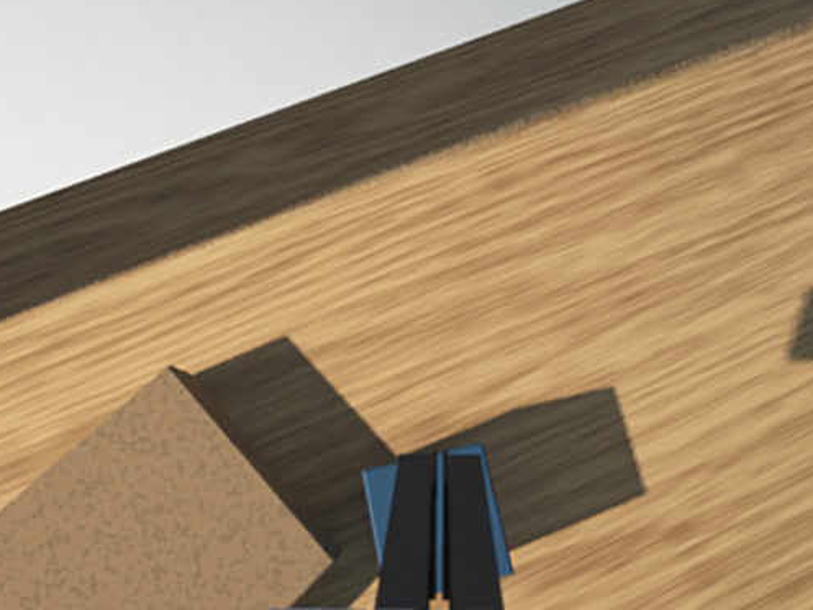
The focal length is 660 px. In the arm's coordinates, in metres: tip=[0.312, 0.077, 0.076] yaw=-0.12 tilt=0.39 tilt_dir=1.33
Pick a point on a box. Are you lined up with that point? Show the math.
Box: at (135, 535)
Where the gripper would land: (429, 492)
Offset right in the image ≈ -0.088 m
Offset up in the image ≈ -0.014 m
Image right, in the arm's axes = (cos(yaw), sin(yaw)) = (cos(-0.12), sin(-0.12)) = (0.993, -0.120)
Image up, in the arm's axes = (-sin(yaw), cos(yaw)) = (0.120, 0.993)
Move = offset right × image right + offset up × image up = -0.088 × (0.993, -0.120) + (-0.014) × (0.120, 0.993) = (-0.089, -0.003) m
New position = tip + move = (0.312, 0.077) + (-0.089, -0.003) = (0.223, 0.074) m
Distance to move = √((-0.089)² + (-0.003)²) = 0.089 m
Lined up (within 0.02 m)? 0.089 ≥ 0.02, so no
